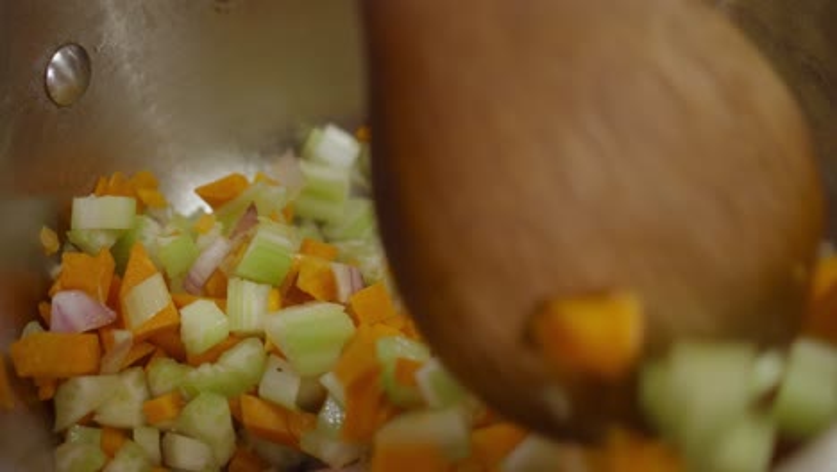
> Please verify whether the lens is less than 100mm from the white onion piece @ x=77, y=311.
no
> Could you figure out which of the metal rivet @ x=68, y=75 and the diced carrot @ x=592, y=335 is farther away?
the metal rivet
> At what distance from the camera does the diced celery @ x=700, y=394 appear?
204mm
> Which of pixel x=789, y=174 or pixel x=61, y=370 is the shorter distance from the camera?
pixel x=789, y=174
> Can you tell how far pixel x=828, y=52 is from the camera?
311mm
